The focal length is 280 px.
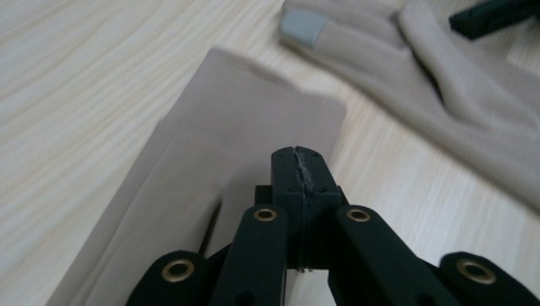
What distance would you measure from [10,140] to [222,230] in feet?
0.390

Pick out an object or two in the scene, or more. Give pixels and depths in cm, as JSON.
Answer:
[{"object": "fabric", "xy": [210, 191], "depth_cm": 12.4}]

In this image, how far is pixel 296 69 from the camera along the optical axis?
0.576 ft

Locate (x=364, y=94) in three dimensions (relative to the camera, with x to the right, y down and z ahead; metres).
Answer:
(0.059, -0.036, 0.172)

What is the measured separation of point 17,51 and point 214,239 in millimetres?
164

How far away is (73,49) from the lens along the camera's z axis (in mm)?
166

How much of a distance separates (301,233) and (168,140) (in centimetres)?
9.6

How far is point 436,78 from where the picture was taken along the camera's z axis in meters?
0.161

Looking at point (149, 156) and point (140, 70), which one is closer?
point (149, 156)

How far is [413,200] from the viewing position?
0.474 feet

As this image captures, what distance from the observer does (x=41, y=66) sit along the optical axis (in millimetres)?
158

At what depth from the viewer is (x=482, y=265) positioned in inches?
2.23

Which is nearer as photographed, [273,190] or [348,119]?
[273,190]

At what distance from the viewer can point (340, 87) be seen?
17.3cm

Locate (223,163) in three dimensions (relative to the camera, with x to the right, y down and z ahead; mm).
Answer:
(-24, 5, 141)

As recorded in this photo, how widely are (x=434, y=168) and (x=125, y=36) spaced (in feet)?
0.666

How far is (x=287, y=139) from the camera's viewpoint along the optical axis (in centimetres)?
15.1

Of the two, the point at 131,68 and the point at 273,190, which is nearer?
the point at 273,190
